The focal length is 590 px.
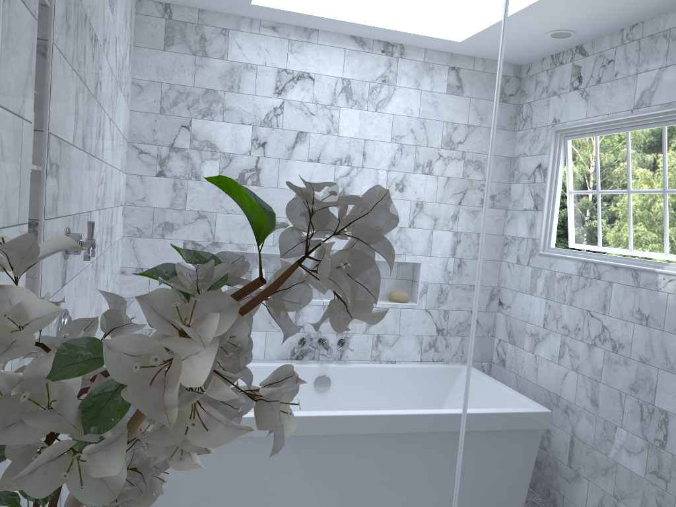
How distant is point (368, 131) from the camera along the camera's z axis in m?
5.61

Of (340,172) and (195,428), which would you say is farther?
(340,172)

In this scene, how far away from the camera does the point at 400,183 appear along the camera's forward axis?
545 centimetres

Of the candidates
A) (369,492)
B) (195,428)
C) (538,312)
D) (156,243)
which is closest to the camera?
(195,428)

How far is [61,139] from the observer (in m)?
4.10

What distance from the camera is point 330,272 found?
0.38 m

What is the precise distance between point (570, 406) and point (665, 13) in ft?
10.9

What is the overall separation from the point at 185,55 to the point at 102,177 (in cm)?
177

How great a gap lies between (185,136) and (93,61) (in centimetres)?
120

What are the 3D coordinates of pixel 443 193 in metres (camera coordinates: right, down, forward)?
(0.98, -0.56, 5.41)

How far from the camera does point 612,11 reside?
4.93 m

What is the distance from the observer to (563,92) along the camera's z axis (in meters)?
5.31

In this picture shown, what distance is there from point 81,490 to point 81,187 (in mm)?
4264

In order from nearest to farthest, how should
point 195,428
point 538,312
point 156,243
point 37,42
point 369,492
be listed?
point 195,428 → point 369,492 → point 37,42 → point 538,312 → point 156,243

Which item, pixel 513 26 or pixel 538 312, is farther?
pixel 513 26

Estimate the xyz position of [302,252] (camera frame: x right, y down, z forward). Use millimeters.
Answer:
(-27, -1, 437)

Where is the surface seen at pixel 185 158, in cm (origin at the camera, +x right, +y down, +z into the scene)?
(-144, -89, 551)

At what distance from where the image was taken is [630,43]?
16.3 feet

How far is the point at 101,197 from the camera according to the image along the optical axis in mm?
4564

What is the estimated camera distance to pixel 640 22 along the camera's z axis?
4950mm

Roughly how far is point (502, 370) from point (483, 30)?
10.2 ft

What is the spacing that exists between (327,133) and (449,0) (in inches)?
69.2

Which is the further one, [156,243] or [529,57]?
[529,57]
